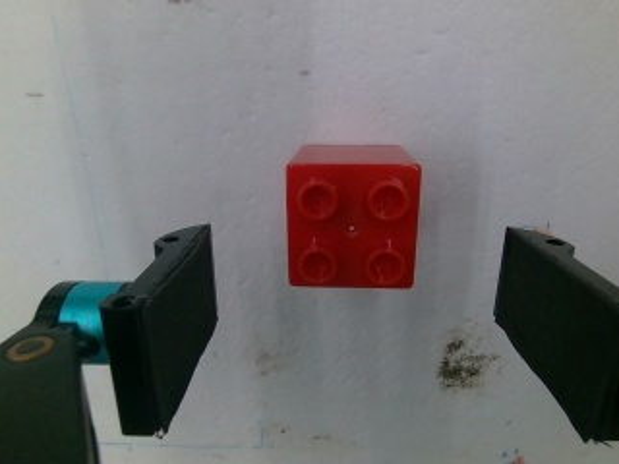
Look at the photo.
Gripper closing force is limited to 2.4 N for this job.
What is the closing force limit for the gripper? 2.4 N
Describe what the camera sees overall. A red toy building brick sits on a scuffed white surface, with its studs facing the camera. Two black gripper fingers reach in from the left and right sides, with the brick in the gap between them. The surface has some dark smudges and small marks.
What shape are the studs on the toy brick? The studs are round.
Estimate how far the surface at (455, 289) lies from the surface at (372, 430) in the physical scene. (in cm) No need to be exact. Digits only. 7
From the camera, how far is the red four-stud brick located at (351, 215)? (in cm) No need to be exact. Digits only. 10
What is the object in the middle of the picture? It is a red toy building brick with studs.
